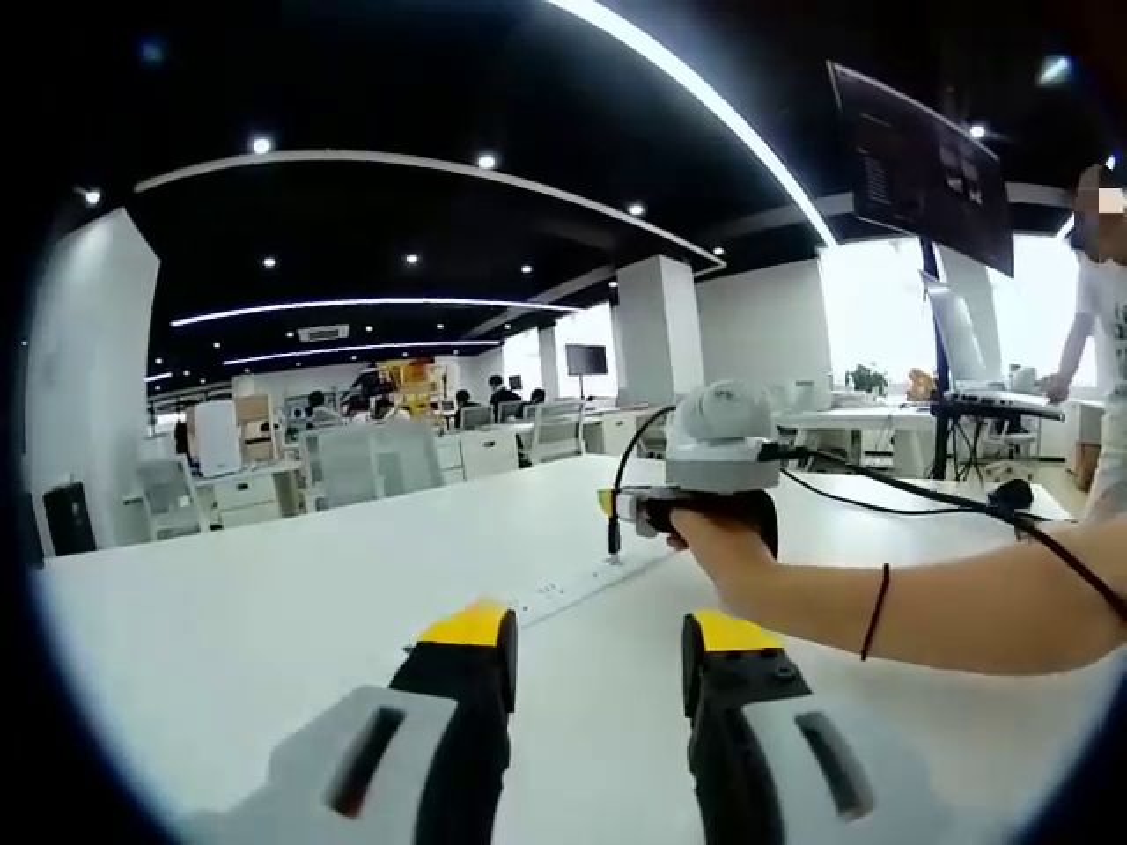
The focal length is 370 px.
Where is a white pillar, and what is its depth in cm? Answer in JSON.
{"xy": [659, 321], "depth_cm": 407.8}
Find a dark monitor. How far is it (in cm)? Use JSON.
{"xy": [585, 360], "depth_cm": 420.1}
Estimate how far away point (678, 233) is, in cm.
386.3
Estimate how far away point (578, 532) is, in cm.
49.3
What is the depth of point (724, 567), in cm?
22.2
